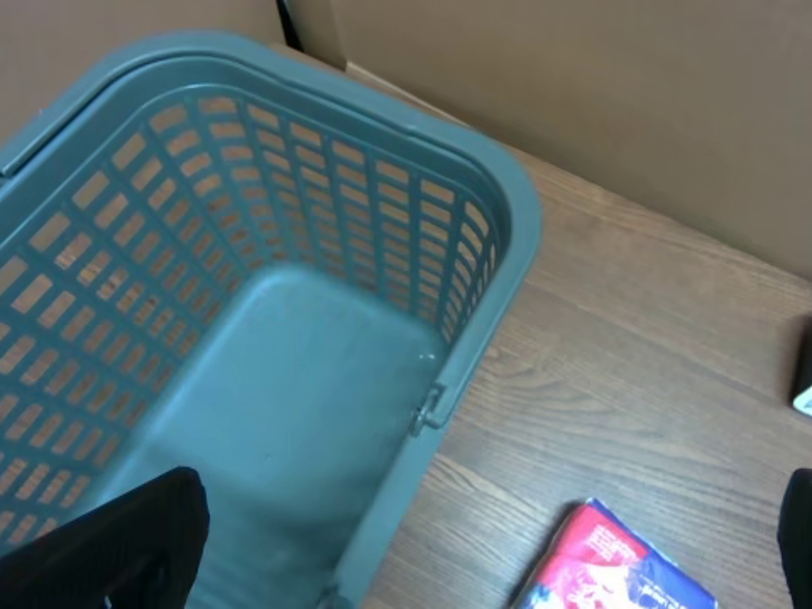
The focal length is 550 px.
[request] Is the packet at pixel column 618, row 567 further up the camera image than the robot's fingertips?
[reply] No.
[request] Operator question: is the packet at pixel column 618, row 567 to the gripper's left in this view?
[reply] No.
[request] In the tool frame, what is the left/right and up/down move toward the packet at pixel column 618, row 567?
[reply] Right by 111 mm, down by 321 mm.
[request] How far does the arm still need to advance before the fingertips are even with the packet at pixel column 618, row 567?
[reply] 240 mm.
